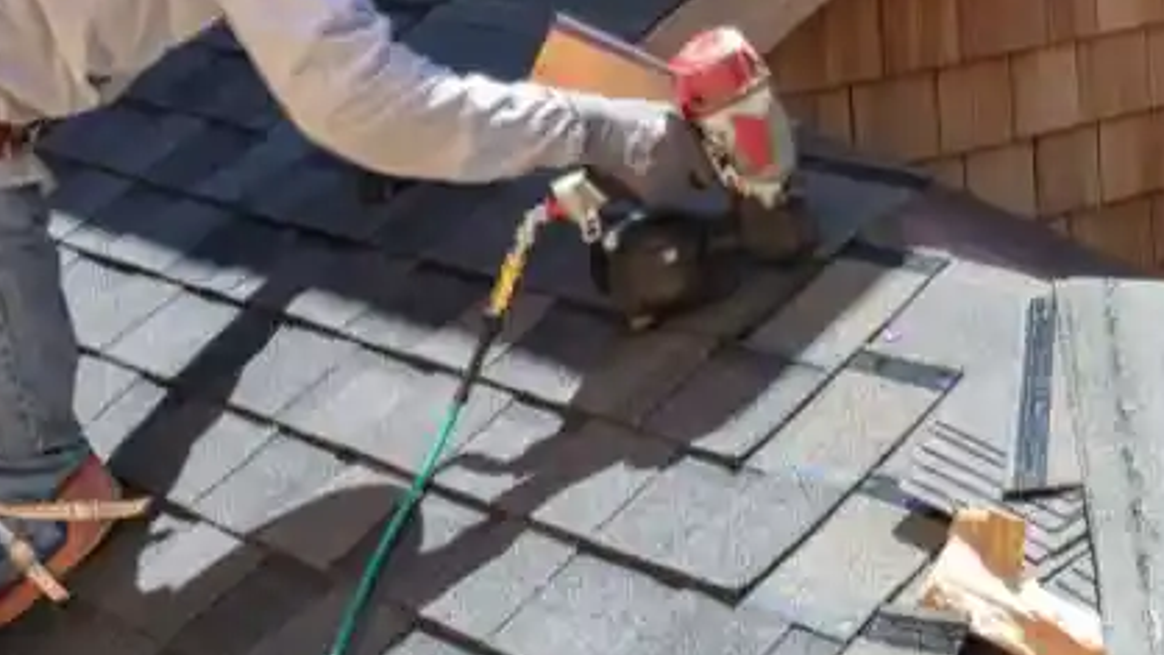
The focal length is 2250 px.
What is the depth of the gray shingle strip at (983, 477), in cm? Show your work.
Opposite edges: (903, 455), (1086, 535)
True size: about 26.2 cm
Apparent size = sqrt((1086 - 903)^2 + (535 - 455)^2) = 200 px
Depth = focal length * true size / apparent size = 2250 * 26.2 / 200 = 294.8 cm
